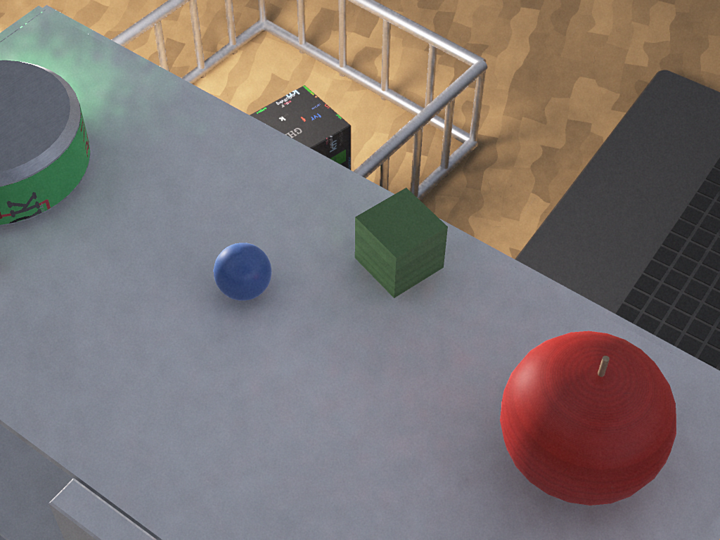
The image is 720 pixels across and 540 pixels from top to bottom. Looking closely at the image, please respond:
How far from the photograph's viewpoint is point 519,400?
43.5 cm

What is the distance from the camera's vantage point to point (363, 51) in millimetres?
1195

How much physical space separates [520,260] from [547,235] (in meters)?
0.038

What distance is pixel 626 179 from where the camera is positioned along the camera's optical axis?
1071 millimetres

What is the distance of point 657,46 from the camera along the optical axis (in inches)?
47.40

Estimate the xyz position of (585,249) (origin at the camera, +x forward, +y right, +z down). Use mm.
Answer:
(1019, 199, -18)

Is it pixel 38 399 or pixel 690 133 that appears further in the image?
pixel 690 133

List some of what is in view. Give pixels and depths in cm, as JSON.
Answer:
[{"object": "cube", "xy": [400, 242], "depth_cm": 50.5}]

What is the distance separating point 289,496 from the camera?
0.462 metres

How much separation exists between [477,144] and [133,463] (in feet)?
2.271

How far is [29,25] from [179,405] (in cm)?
26.5

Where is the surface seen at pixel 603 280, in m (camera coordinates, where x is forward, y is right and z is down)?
(0.998, 0.210, 0.009)

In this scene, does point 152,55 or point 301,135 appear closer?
point 301,135

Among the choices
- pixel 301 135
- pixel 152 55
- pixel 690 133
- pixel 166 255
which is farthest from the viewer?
pixel 152 55

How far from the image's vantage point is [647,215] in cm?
104.4

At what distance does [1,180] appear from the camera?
52.2cm

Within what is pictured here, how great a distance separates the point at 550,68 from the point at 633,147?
13.9cm

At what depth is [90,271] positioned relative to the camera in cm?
53.1
